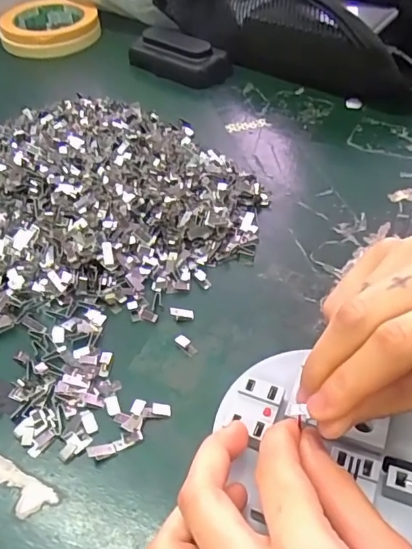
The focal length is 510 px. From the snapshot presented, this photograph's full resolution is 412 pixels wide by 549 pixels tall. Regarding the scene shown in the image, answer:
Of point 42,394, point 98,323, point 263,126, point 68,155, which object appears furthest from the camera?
point 263,126

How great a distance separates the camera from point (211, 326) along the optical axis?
0.974 feet

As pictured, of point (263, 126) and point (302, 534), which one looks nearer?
point (302, 534)

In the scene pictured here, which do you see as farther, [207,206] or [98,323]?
[207,206]

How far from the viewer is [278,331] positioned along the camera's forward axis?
0.958 ft

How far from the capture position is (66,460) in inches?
9.46

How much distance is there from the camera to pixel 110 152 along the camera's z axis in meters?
0.39

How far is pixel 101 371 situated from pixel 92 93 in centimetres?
37.4

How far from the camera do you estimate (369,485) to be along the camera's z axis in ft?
0.69

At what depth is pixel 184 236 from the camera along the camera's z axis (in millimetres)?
339

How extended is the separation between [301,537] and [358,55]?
39.0cm

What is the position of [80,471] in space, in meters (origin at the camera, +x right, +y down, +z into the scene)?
(-0.060, 0.093, 0.237)

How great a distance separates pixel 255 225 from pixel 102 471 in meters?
0.19

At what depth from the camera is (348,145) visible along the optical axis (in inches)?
16.51

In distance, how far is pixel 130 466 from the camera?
23.8 centimetres

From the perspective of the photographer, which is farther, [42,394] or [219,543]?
[42,394]

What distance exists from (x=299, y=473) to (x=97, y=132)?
12.45 inches

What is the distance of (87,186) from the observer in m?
0.36

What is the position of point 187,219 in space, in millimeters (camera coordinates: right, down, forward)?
(-12, -36, 344)

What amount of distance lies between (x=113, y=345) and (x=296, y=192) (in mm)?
181

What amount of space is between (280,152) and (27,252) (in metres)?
0.21

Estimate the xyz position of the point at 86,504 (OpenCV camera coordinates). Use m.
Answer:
(-0.054, 0.104, 0.226)

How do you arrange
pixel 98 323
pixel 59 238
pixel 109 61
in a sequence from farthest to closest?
pixel 109 61, pixel 59 238, pixel 98 323
